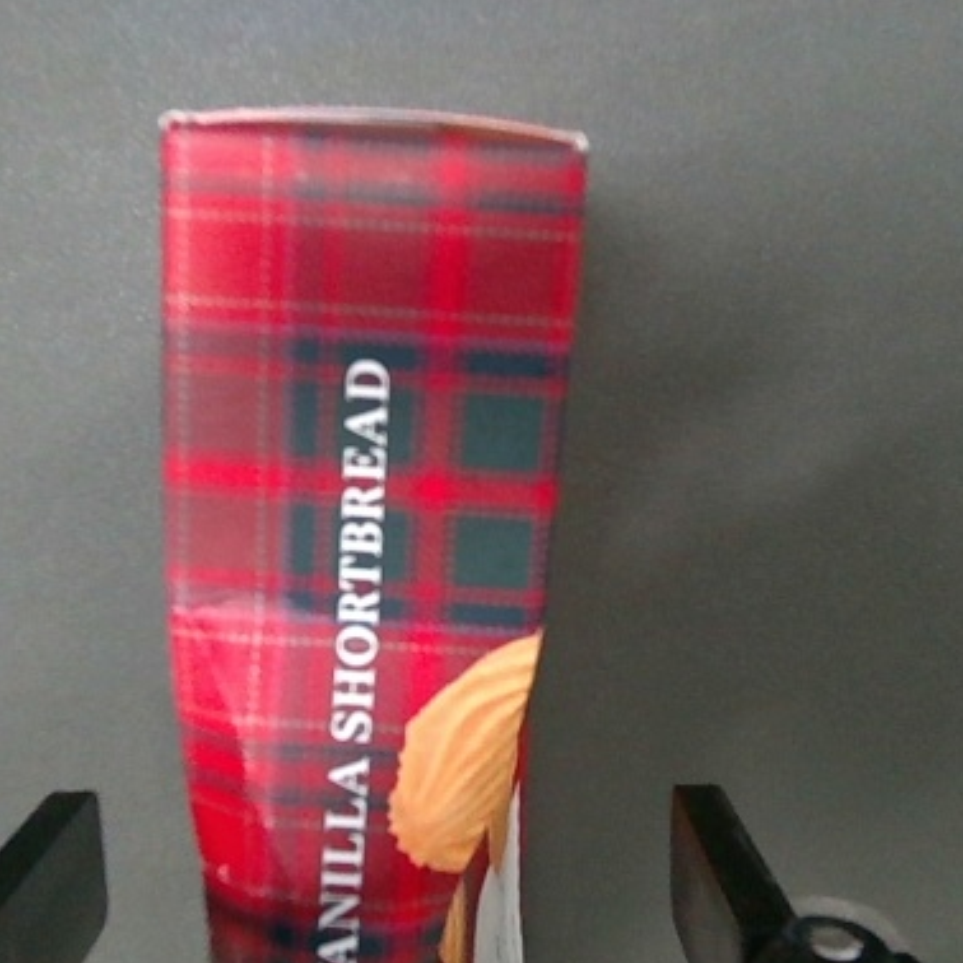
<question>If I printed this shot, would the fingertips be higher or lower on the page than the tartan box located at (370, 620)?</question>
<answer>Lower</answer>
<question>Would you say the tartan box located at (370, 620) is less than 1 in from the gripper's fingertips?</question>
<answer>No</answer>
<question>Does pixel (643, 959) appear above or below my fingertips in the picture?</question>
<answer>Below</answer>
